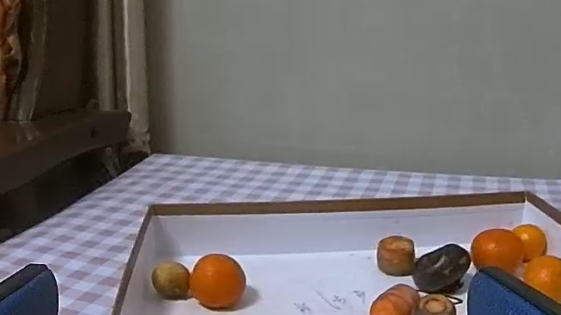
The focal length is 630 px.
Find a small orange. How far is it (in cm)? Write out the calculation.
Position in the image: (216, 276)
Endpoints: (217, 253), (217, 309)
Size in the image = 309 - 253 = 56 px
Physical size ~ 3.8 cm
Distance from the camera = focal length * physical size / size in the image = 630 * 3.8 / 56 = 42.8 cm
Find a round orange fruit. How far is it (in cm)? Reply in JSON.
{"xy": [495, 246], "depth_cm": 43.1}
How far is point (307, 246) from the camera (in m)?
0.495
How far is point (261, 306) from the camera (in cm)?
41.0
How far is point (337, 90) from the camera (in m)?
0.786
